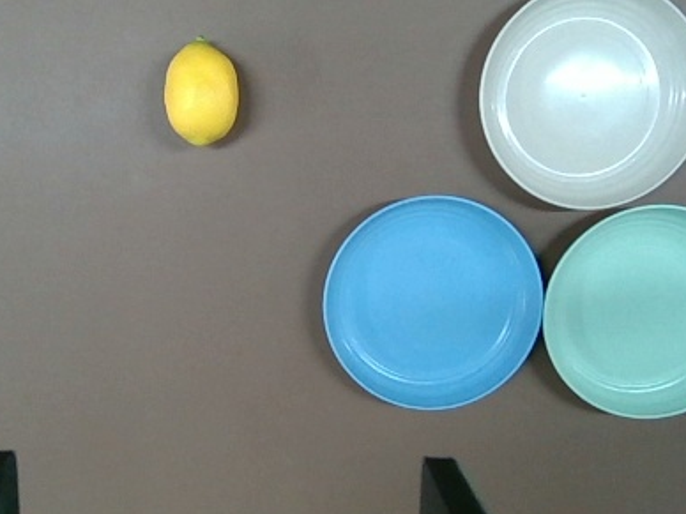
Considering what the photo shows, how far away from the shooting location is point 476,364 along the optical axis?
662 mm

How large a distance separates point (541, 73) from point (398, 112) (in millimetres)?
129

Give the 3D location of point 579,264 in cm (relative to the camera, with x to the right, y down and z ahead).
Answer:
(21.2, 0.6, 64.9)

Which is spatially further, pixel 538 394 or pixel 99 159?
pixel 538 394

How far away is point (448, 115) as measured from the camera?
2.071ft

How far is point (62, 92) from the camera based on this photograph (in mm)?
597

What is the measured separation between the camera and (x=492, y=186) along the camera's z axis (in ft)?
2.12

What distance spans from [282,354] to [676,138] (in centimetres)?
40.3

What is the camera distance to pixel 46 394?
64.1cm

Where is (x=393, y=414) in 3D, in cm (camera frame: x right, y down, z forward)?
(4.6, 15.1, 67.3)

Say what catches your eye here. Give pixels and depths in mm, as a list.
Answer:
- lemon (204, 96): 551 mm
- cream plate (594, 92): 631 mm
- mint plate (655, 311): 670 mm

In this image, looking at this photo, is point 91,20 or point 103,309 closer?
point 91,20

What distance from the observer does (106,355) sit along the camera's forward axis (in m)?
0.64

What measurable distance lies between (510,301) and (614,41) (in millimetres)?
247

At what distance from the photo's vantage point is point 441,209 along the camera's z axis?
0.63 m

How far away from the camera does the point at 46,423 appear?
0.65m

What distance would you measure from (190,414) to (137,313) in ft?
0.36

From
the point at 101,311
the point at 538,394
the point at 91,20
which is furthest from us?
the point at 538,394
